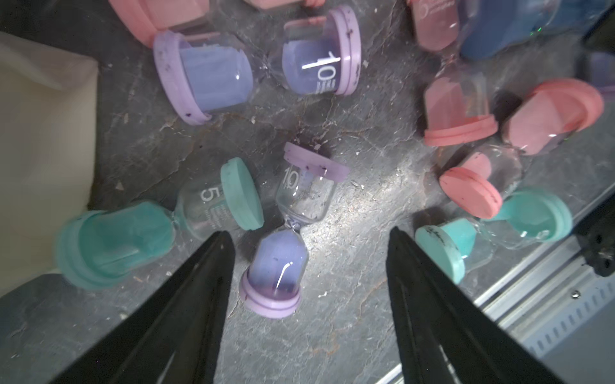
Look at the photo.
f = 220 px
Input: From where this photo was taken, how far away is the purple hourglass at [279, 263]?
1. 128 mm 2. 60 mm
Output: 1
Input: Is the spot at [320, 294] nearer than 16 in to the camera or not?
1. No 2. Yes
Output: 2
